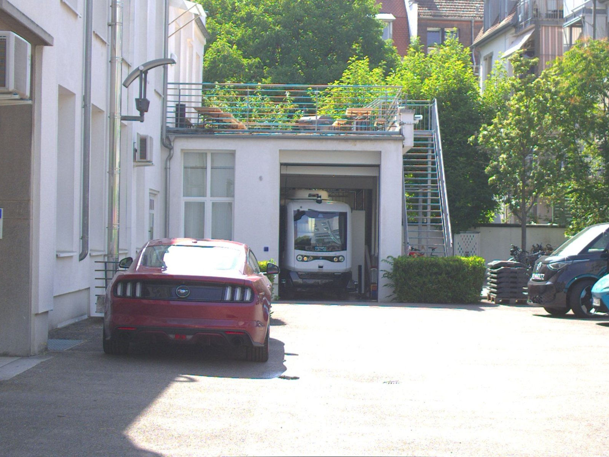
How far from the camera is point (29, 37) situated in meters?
13.7

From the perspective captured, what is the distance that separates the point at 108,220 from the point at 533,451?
1426cm

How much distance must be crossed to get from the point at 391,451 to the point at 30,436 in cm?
254

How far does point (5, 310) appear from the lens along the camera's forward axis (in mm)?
14342

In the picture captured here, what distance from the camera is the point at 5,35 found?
37.0 feet

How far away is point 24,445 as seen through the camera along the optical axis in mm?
8850

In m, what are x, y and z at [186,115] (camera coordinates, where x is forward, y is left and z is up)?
(34.98, 3.17, 3.01)

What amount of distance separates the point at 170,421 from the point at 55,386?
7.44 ft

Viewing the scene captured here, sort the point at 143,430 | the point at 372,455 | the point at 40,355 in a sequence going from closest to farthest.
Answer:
the point at 372,455 < the point at 143,430 < the point at 40,355

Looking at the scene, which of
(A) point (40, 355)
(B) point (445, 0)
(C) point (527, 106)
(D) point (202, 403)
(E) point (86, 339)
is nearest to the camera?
(D) point (202, 403)

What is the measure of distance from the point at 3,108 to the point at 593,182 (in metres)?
27.5

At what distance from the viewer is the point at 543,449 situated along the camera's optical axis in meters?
9.37

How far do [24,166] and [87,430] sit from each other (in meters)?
5.57

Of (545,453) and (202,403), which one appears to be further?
(202,403)

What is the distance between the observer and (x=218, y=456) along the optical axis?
8.62 m

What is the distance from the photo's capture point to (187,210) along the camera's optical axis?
3136 centimetres

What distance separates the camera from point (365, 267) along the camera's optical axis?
3583 centimetres

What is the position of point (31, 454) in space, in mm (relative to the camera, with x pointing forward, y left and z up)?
(8481, 1774, -1457)

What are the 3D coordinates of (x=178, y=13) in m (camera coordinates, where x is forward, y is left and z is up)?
(31.04, 3.00, 5.08)

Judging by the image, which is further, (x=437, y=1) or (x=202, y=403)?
(x=437, y=1)

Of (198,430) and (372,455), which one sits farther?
(198,430)

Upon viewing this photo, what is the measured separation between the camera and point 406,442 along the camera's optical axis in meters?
9.49

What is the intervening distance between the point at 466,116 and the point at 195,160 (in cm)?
1336
